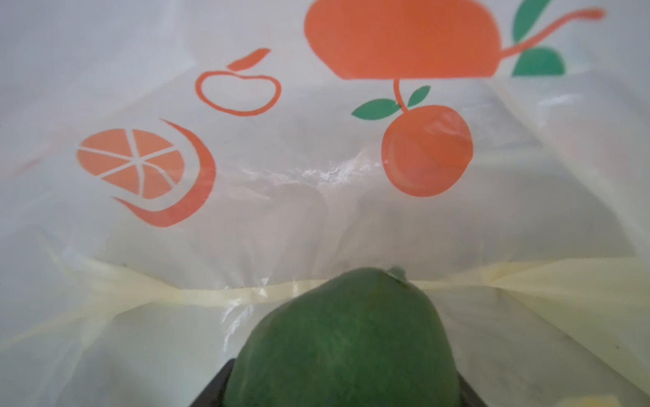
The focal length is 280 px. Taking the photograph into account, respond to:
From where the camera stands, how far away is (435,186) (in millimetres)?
149

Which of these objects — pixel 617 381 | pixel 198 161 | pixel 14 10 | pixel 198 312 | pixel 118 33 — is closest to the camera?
pixel 617 381

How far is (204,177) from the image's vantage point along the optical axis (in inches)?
7.14

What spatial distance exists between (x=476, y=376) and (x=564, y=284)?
0.060 meters

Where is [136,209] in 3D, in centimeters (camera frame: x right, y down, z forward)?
(-12.4, 0.4, 18.8)

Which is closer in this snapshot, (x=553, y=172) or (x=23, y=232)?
(x=553, y=172)

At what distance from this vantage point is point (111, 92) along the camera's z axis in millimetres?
213

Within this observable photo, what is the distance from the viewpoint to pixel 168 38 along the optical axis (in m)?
0.211

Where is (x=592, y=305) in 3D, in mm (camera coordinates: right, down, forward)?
(127, 45, 123)

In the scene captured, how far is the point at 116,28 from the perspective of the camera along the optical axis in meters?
0.224

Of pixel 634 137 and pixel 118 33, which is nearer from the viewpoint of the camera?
pixel 634 137

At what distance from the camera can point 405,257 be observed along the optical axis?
14.6cm

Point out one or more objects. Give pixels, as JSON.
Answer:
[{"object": "dark green rounded toy fruit", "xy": [342, 319]}]

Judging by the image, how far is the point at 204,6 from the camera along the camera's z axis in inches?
8.22

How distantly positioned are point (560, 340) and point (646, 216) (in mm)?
70

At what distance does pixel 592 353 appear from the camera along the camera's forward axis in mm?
119

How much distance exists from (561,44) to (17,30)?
405mm

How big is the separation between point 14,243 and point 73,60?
136 mm
